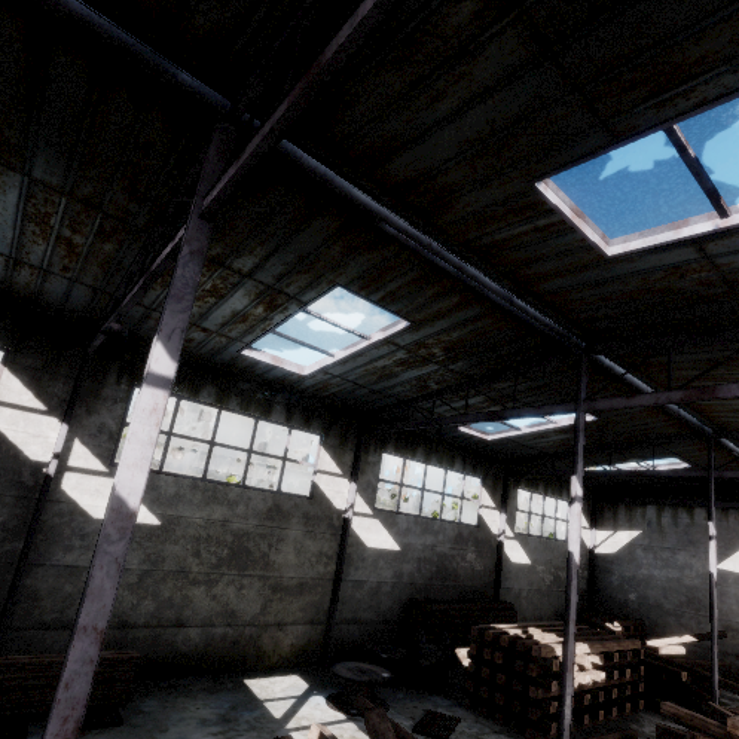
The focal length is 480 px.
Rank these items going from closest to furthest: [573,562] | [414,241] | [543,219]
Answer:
[543,219] → [414,241] → [573,562]

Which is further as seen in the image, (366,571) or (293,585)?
(366,571)

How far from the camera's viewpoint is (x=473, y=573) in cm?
1821

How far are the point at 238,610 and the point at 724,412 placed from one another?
14408mm

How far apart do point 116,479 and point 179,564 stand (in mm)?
8881

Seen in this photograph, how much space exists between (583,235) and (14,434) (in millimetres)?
11746

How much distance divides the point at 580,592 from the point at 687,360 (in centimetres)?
1771

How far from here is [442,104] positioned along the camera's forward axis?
16.7ft

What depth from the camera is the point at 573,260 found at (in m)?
7.19

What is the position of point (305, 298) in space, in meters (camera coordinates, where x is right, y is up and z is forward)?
(-1.22, 1.37, 9.66)

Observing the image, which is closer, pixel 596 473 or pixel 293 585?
pixel 293 585

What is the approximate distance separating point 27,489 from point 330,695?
8.51 m

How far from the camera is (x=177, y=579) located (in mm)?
11944

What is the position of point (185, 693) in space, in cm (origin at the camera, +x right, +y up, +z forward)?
(-421, -746, 1060)

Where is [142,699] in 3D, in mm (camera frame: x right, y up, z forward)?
(-4892, -7151, 10036)

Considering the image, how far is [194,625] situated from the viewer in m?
12.0

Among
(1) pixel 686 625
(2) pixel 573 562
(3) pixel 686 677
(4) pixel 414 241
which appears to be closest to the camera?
(4) pixel 414 241

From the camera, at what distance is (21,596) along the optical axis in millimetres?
10152

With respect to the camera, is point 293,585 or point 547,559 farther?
point 547,559

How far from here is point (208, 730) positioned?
29.3 ft

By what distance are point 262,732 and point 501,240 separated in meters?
10.3

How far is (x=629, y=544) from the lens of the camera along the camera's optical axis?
73.1 ft

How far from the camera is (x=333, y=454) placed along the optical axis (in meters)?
15.3
